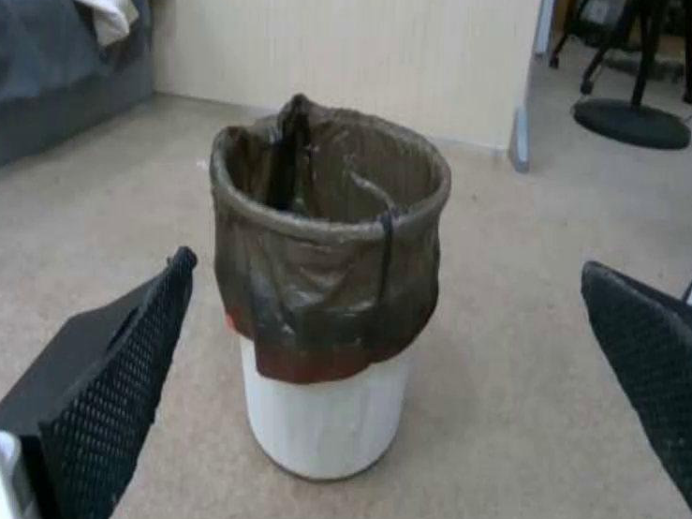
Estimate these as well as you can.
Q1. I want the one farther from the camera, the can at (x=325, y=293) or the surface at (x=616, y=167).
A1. surface at (x=616, y=167)

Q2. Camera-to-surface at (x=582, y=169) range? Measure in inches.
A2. 52.3

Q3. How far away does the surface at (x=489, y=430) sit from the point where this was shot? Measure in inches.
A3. 22.4

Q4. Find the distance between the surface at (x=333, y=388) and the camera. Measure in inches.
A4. 17.7

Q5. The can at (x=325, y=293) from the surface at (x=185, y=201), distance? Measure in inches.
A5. 26.6

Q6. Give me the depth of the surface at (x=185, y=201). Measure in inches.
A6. 38.8

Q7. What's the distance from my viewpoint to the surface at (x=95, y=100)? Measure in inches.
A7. 49.7

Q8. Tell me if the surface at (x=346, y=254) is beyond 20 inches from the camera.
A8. no

